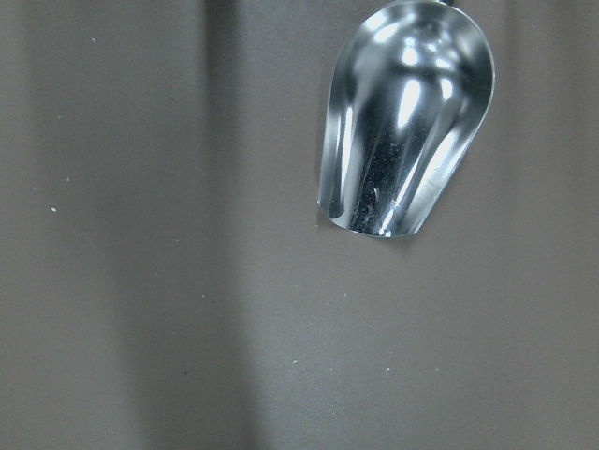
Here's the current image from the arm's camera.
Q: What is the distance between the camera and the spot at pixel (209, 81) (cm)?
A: 29.7 centimetres.
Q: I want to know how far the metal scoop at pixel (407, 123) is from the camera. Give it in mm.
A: 279 millimetres.
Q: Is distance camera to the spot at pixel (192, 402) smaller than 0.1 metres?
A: Nope.
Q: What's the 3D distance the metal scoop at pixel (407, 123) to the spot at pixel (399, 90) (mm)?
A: 21 millimetres.
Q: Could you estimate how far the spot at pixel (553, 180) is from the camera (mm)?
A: 308 millimetres.
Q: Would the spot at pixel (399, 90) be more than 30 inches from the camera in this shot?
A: Nope.
